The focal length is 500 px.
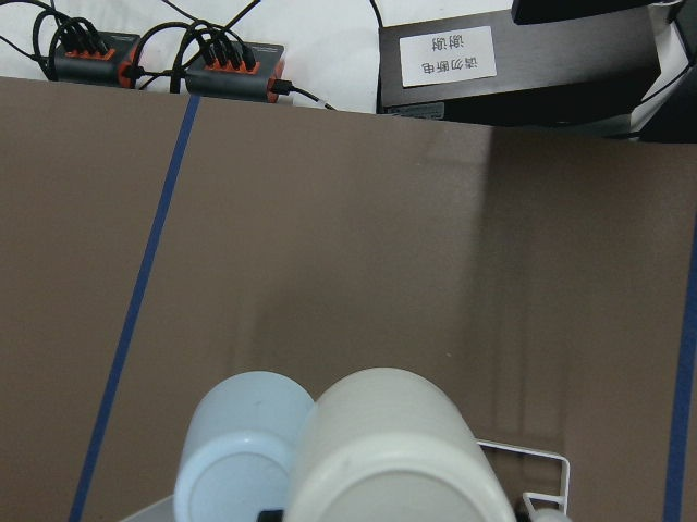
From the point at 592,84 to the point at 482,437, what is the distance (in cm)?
30.0

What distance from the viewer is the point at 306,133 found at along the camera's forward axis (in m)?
0.410

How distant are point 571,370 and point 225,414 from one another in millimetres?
233

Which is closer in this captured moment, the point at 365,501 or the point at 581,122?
the point at 365,501

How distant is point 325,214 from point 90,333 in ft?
0.697

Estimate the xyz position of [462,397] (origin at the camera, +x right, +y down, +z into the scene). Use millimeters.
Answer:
(78, 96, 348)

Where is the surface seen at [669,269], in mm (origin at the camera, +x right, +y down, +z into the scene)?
(218, 7, 342)

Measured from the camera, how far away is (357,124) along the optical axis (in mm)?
404

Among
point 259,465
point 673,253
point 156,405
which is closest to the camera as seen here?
point 259,465

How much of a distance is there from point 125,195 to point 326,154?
0.175 metres

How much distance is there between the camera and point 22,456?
394mm

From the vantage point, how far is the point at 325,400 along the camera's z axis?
0.187 meters

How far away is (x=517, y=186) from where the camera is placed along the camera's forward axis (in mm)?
372

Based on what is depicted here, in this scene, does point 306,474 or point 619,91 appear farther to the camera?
point 619,91

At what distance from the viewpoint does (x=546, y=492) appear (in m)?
0.327

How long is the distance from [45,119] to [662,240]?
1.704 ft

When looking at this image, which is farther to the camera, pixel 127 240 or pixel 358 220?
pixel 127 240

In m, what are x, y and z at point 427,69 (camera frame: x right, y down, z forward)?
(0.068, -0.168, 0.443)

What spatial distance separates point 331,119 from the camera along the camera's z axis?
40.9 centimetres

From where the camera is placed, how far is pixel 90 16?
60.6cm

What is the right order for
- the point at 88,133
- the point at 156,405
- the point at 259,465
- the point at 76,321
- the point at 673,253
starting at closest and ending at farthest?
the point at 259,465 < the point at 673,253 < the point at 156,405 < the point at 76,321 < the point at 88,133

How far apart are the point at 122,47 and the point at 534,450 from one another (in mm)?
567

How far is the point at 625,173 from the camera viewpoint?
1.182ft
